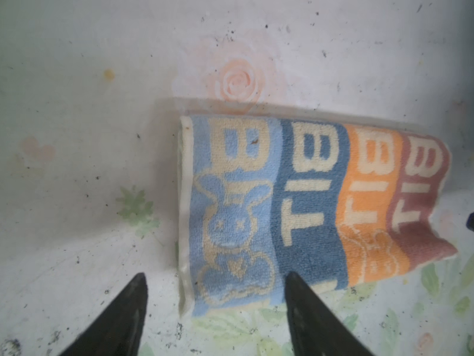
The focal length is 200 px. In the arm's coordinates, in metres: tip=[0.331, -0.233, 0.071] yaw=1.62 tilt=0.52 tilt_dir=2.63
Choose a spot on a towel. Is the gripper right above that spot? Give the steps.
Towel: pixel (312, 198)
Going straight down, the gripper lands at: (200, 256)
Error right in the picture ≈ 0.094 m
Error up in the picture ≈ 0.028 m
Picture right, in the arm's axes = (cos(yaw), sin(yaw)) = (cos(1.62), sin(1.62)) = (-0.049, 0.999)
Picture up, in the arm's axes = (-sin(yaw), cos(yaw)) = (-0.999, -0.049)
Move = error right · picture right + error up · picture up = 0.094 · (-0.049, 0.999) + 0.028 · (-0.999, -0.049) = (-0.033, 0.093) m
Goal = tip + move = (0.331, -0.233) + (-0.033, 0.093) = (0.298, -0.140) m
Distance to move = √((-0.033)² + 0.093²) = 0.099 m
Lined up (within 0.02 m)? 0.099 ≥ 0.02, so no
